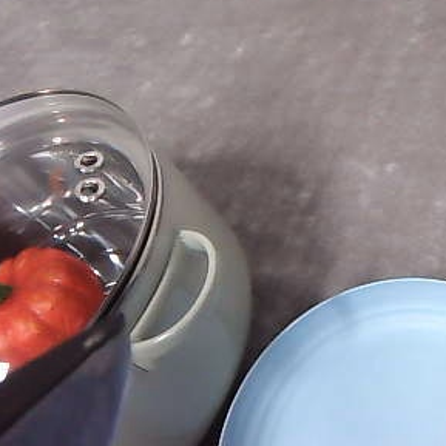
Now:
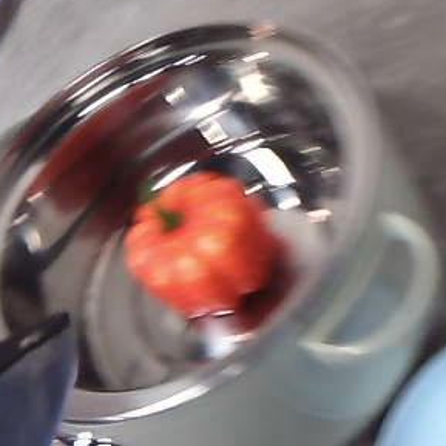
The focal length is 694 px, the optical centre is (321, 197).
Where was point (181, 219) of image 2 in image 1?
[13, 290]
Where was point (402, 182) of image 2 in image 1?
[196, 212]
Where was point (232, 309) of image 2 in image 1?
hidden
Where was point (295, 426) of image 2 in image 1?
[133, 434]
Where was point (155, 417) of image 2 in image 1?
out of view
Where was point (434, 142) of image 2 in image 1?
[246, 190]
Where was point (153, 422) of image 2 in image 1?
out of view
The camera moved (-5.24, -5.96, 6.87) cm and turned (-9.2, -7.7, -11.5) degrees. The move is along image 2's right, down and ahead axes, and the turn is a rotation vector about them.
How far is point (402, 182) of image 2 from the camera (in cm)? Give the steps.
Same point in image 1: (196, 212)
Lens distortion: small
With the camera's turn undone = (196, 212) rotated by (9.2, 7.7, 11.5) degrees = (300, 85)
Disparity in x = 300 - 402 = -102 px
Pixels from centre = 300 - 321 = -21 px
Depth = (focal length * move right - pixels from centre * move ahead) / disparity = (694 * (-5.24) - (-21) * 6.87) / (-102) = (-3636.56 - (-144.27)) / (-102) = -3492.29 / (-102) = 34.2 cm
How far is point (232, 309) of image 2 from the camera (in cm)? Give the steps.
Same point in image 1: hidden, so can't triangulate
Depth by eye ~ 37.6 cm
